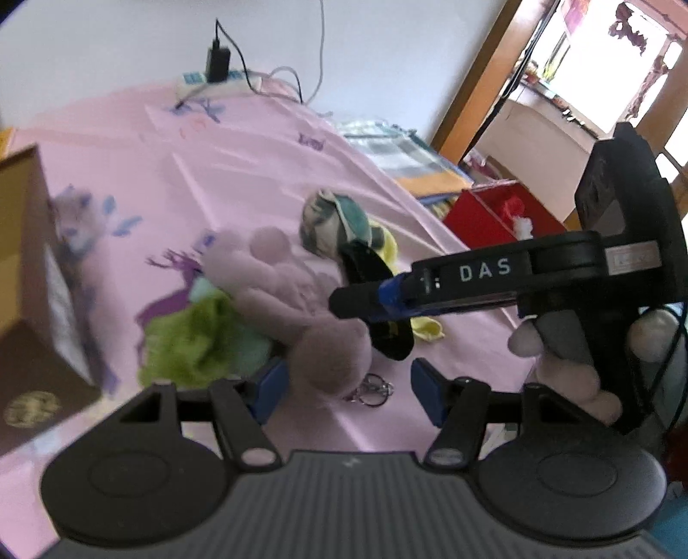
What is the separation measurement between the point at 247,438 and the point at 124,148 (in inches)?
17.72

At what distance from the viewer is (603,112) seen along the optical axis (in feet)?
4.794

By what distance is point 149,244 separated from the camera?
0.845ft

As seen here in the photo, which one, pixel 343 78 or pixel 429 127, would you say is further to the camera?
pixel 429 127

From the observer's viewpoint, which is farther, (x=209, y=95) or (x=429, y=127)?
(x=429, y=127)

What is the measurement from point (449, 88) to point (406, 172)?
0.777 meters

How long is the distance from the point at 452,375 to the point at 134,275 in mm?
303

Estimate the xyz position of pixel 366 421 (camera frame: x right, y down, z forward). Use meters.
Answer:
(0.009, 0.103, 0.229)

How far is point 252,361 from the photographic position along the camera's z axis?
0.194 metres

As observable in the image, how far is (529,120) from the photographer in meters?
1.836

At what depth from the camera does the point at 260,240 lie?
0.239m

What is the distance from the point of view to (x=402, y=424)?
0.236 metres

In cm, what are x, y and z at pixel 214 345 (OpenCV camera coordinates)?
(-8.5, 3.6, 17.9)

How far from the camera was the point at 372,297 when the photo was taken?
0.157 metres

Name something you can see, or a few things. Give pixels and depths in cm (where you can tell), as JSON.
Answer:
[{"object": "fuzzy mauve plush", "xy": [297, 292], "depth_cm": 21.6}, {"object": "crumpled green plush", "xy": [194, 340], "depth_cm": 17.5}, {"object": "metal key ring", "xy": [374, 389]}, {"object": "pink bedsheet", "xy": [267, 163], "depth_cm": 38.9}]

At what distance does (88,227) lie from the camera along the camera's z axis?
0.793 ft

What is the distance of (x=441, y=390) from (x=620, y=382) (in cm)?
9.9

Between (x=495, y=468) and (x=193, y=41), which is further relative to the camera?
(x=193, y=41)
